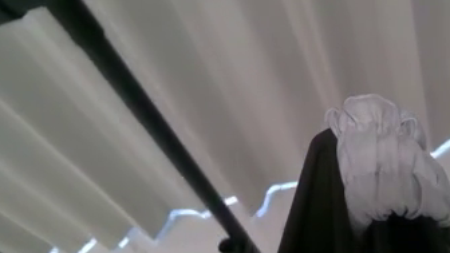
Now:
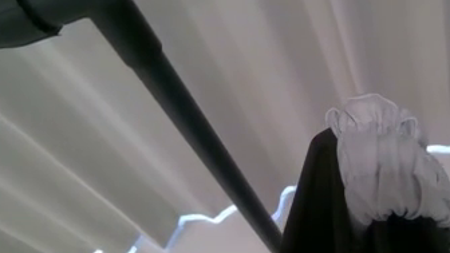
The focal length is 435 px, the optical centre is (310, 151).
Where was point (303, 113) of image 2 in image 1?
[286, 114]
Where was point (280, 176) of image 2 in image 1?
[266, 174]
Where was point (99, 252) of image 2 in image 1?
[94, 241]
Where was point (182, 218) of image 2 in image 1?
[173, 213]
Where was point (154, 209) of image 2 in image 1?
[147, 203]
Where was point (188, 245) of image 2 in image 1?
[177, 238]
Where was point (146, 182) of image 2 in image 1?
[140, 176]
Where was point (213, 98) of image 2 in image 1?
[202, 97]
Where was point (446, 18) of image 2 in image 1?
[419, 29]
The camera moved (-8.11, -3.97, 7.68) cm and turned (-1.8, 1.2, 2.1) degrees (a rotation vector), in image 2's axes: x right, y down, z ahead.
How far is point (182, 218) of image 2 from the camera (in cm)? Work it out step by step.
Match in image 1: (173, 213)
Lens distortion: small
With the camera's turn undone = (173, 213) rotated by (1.8, -1.2, -2.1) degrees = (166, 205)
Disparity in x = 166 - 182 = -16 px
Pixels from centre = 166 - 310 = -144 px
Depth = (focal length × move right - pixels from centre × move ahead) / disparity = (435 × (-8.11) - (-144) × 7.68) / (-16) = (-3527.85 - (-1105.92)) / (-16) = -2421.93 / (-16) = 151.4 cm
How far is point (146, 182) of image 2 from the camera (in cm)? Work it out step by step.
Match in image 1: (140, 176)
Lens distortion: small
With the camera's turn undone = (140, 176) rotated by (1.8, -1.2, -2.1) degrees = (130, 169)
Disparity in x = 130 - 146 = -16 px
Pixels from centre = 130 - 310 = -180 px
Depth = (focal length × move right - pixels from centre × move ahead) / disparity = (435 × (-8.11) - (-180) × 7.68) / (-16) = (-3527.85 - (-1382.4)) / (-16) = -2145.45 / (-16) = 134.1 cm
